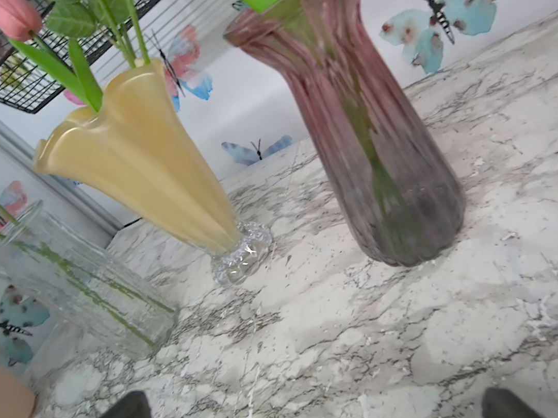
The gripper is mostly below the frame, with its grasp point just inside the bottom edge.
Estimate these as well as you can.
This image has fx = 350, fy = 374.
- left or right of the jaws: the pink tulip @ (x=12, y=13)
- Left
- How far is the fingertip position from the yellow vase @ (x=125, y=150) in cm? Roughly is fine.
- 28cm
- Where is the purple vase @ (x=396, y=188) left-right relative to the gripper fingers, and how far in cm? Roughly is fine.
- Right 6cm
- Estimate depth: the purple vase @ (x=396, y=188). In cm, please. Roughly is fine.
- 25cm
